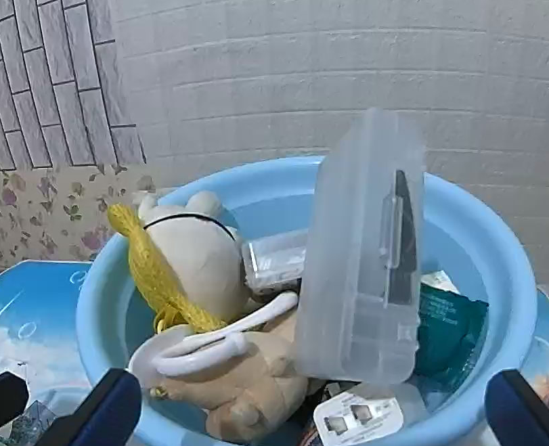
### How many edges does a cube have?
Twelve edges

### Checking: how far is pixel (x=28, y=59) from my camera right now? (Unit: centimeters) Tell me briefly.
About 78.8 centimeters.

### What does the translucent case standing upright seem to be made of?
Clear plastic

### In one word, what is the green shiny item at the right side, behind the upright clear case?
Packet

### Compute the depth of the blue basin at (x=494, y=336) in camera coordinates. (Unit: centimeters) Tell me briefly.
About 17.1 centimeters from the camera.

### At what distance from the camera does pixel (x=26, y=349) appear? (Unit: centimeters) Tell me briefly.
It's 31.4 centimeters away.

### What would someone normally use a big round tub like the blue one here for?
It is normally used for holding water to wash things in, or for carrying items around.

